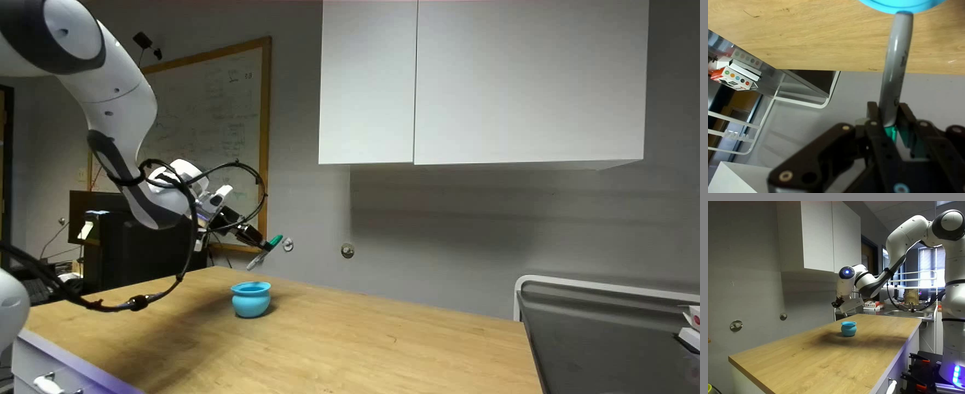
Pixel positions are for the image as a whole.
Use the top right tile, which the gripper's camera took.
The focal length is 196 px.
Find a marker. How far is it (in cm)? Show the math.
Pixel: (898, 59)
Edges: (884, 67), (904, 71)
Size in the image = √((904 − 884)² + (71 − 67)²) = 20 px
Physical size ≈ 1.4 cm
Distance from the camera = focal length × physical size / size in the image = 196 × 1.4 / 20 = 13.7 cm
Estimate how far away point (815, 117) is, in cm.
113.2
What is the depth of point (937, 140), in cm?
10.2
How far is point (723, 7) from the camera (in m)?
0.448
